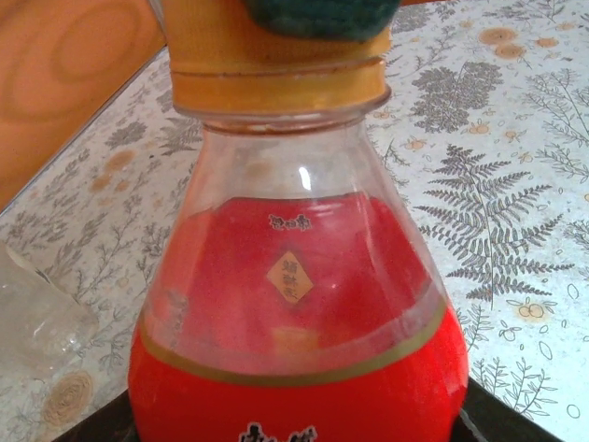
The nearer to the camera, of point (x=102, y=384) and point (x=72, y=195), is point (x=102, y=384).
Point (x=146, y=103) sits 21.8 inches from the camera.
Going straight from point (x=102, y=384) to point (x=419, y=205) covers 10.9 inches.
Between point (x=505, y=399) and point (x=419, y=205), the nearer to the camera turns out to be point (x=505, y=399).
Of point (x=150, y=202) and point (x=453, y=196), the one farther from the camera is point (x=150, y=202).
Straight-line distance, point (x=453, y=196) to point (x=505, y=399): 6.0 inches.
